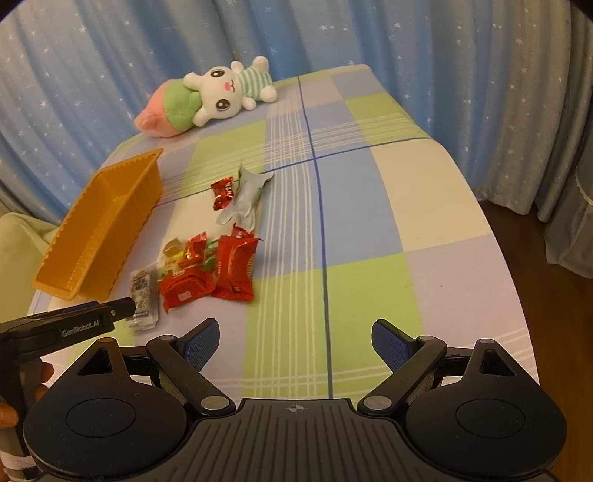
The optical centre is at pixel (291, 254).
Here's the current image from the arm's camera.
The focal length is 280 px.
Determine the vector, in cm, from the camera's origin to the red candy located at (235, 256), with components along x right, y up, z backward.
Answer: (-5.4, 0.0, -24.9)
